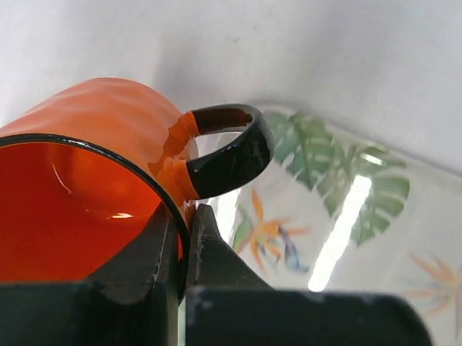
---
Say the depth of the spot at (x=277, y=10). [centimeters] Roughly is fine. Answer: Looks like 30 cm.
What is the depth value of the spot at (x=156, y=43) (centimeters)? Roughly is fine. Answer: That's 32 cm.
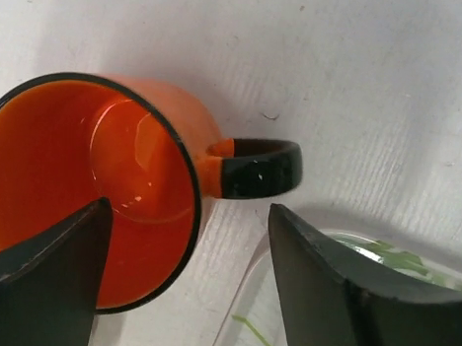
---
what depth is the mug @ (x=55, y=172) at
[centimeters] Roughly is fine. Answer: Its depth is about 17 cm.
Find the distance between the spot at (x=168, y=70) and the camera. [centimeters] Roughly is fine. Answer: Depth: 20 cm.
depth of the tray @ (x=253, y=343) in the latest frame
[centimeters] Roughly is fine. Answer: Its depth is about 23 cm.
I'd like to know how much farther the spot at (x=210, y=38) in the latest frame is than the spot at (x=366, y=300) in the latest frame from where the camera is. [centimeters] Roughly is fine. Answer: Close to 13 cm.
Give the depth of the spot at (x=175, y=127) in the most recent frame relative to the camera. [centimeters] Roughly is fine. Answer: It's about 13 cm away.
